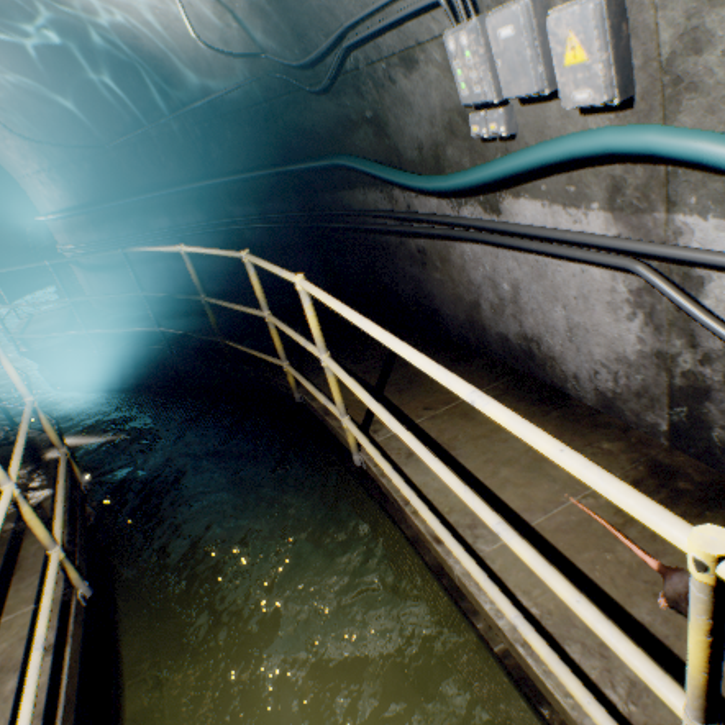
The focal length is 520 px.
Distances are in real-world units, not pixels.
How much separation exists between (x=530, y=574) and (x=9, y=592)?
3.01 metres

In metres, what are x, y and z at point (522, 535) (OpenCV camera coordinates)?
(0.79, 0.85, 2.52)

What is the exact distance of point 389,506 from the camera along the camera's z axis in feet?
13.1

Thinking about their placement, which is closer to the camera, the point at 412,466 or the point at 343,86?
the point at 412,466

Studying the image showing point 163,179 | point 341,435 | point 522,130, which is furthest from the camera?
point 163,179

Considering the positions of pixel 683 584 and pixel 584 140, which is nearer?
pixel 683 584

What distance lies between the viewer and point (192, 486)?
5.52 meters

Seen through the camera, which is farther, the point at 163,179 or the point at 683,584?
the point at 163,179

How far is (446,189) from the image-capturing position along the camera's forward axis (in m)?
3.52

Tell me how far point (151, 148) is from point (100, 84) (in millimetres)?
811

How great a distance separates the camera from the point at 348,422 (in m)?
3.36

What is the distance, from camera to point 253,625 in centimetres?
373

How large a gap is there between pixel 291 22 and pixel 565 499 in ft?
13.0

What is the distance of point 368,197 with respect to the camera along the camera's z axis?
4.79m

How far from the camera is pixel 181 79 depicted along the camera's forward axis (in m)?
5.70

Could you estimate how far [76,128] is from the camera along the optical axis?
6969 millimetres

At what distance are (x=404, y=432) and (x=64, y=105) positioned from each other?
22.3 ft

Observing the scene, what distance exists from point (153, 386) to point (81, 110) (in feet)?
11.6

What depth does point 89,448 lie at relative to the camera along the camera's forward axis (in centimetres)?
693

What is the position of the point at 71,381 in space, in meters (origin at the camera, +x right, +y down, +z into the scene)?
(-4.47, 0.30, 8.38)

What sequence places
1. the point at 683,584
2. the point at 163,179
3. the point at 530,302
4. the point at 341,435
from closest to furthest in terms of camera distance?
the point at 683,584 < the point at 530,302 < the point at 341,435 < the point at 163,179

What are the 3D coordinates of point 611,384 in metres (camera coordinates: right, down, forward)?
(1.48, 0.13, 3.03)

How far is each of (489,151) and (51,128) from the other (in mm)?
6364
